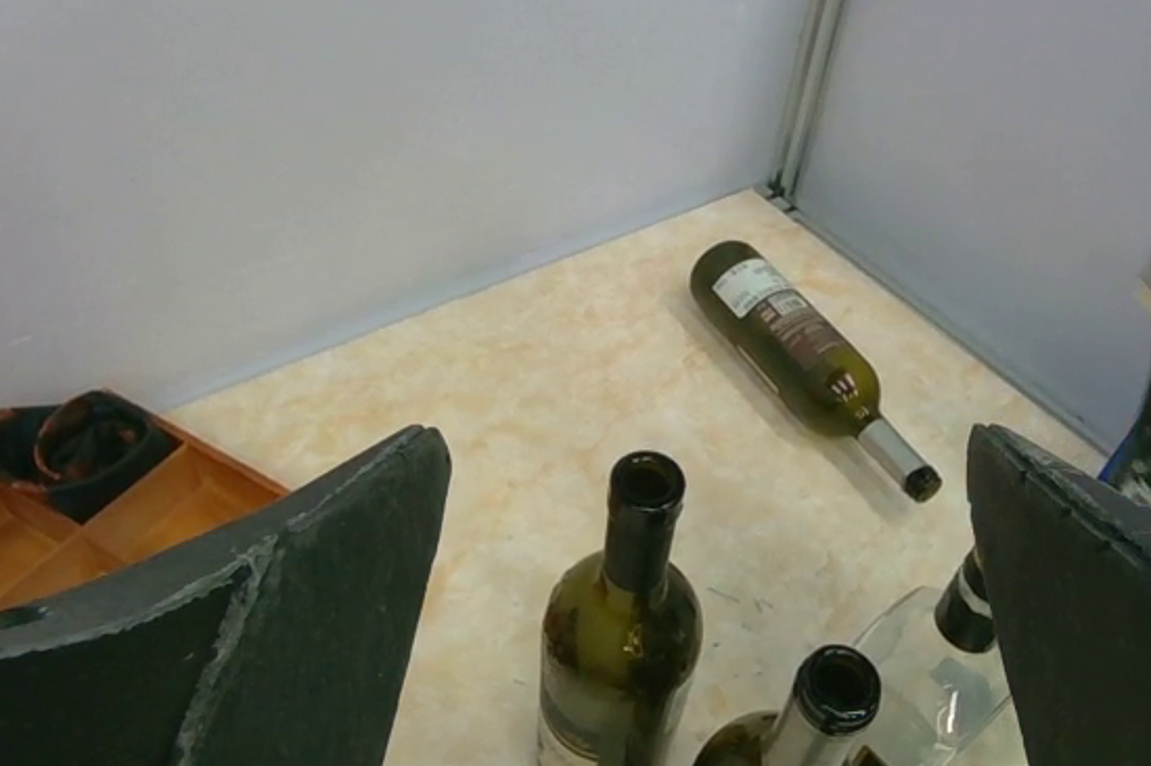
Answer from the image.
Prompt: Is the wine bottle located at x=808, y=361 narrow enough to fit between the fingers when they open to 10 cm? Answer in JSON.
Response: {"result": true}

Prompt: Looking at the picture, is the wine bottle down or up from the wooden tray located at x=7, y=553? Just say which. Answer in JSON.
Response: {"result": "up"}

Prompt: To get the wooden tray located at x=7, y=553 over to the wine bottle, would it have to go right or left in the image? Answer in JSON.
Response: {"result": "right"}

